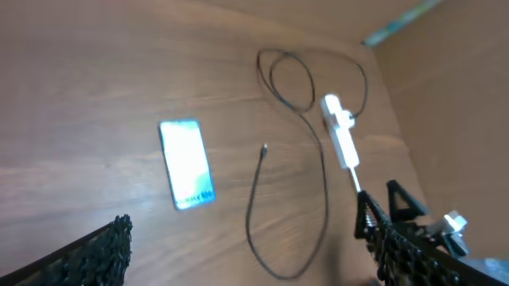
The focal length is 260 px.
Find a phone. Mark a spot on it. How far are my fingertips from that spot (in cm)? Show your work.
Where the fingertips would meet: at (252, 234), depth ≈ 9.5 cm
Phone: at (192, 183), depth ≈ 46.7 cm
Ahead = object depth − fingertip depth = 46.7 − 9.5 = 37.2 cm
Right of the fingertips ≈ -11.3 cm
Down from the fingertips ≈ 4.0 cm
Total distance = √(ahead² + right² + down²) = √(37.2² + (-11.3)² + 4.0²) = 39.1 cm
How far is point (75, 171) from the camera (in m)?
0.380
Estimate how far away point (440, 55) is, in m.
0.843
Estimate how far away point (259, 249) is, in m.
0.504
